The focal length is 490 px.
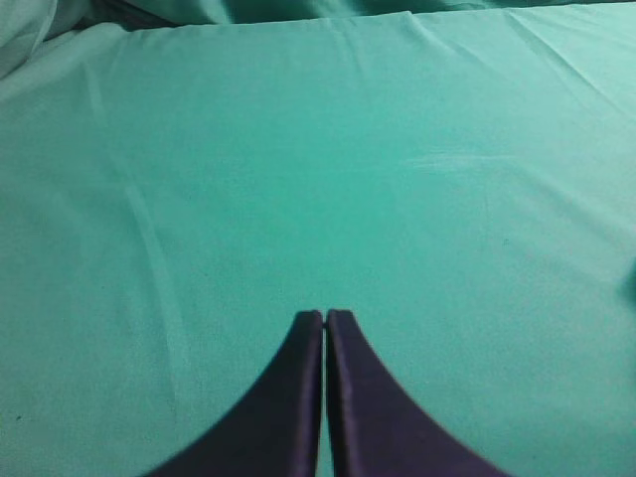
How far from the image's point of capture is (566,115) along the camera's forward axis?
1.432 ft

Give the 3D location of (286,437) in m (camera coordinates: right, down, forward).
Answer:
(-0.004, 0.030, 0.068)

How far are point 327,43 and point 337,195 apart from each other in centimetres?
24.6

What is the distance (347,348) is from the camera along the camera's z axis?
0.315 ft

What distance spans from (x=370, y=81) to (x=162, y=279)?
0.28 meters

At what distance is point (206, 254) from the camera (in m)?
0.33

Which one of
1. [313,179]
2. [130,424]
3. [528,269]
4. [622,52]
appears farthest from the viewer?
[622,52]

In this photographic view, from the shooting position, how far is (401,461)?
6.2 cm

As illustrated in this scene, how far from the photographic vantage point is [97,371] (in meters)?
0.27

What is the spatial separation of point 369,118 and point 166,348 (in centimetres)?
26.2

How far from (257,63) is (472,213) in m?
0.28

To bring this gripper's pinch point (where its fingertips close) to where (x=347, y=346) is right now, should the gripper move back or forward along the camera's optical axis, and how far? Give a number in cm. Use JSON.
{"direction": "back", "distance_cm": 2.3}

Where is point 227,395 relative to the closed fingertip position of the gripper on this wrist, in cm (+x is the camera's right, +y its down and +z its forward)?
(-5.0, 5.9, 13.9)

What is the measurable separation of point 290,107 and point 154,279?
213 millimetres

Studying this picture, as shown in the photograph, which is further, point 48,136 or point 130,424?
point 48,136

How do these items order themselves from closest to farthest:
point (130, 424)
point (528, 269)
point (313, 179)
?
point (130, 424) < point (528, 269) < point (313, 179)

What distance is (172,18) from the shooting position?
0.59 m

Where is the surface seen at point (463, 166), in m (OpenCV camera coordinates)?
(0.115, -0.044, 0.387)

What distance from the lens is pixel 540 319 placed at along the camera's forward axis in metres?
0.29

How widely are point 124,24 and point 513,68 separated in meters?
0.45

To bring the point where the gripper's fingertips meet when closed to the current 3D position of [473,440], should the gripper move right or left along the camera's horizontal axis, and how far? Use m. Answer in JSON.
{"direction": "right", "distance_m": 0.073}

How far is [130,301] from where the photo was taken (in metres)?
0.30

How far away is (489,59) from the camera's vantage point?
512 mm

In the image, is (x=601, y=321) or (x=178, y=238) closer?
(x=601, y=321)

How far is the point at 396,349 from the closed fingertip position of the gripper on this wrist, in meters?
0.16

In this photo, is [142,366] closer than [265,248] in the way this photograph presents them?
Yes

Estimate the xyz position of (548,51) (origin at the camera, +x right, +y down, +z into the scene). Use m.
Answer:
(0.244, -0.182, 0.523)
